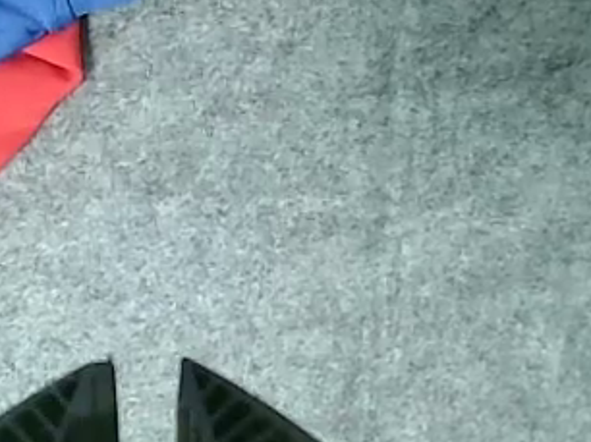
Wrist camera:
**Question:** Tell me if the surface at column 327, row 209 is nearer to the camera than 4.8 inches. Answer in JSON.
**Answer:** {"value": false}

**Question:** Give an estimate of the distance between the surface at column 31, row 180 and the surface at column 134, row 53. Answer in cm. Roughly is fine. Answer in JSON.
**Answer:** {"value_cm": 5}

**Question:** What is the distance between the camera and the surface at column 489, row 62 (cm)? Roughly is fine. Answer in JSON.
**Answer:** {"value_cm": 24}

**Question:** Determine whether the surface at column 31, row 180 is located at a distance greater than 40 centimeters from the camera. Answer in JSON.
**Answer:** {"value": false}

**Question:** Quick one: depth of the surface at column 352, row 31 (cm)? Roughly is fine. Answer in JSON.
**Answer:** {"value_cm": 25}

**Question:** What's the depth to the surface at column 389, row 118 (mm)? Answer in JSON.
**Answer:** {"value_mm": 248}

